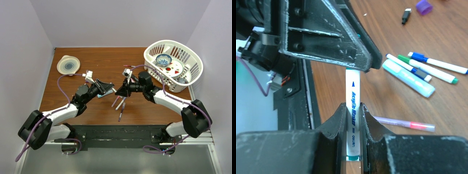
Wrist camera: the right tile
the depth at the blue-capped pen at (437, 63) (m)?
0.272m.
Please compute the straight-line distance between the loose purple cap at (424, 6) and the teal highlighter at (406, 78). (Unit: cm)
17.8cm.
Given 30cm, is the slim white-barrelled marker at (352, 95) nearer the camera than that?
Yes.
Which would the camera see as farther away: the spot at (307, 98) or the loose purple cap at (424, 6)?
The spot at (307, 98).
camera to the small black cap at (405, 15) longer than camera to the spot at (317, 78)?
No.
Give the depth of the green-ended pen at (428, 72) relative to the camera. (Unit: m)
0.277m.
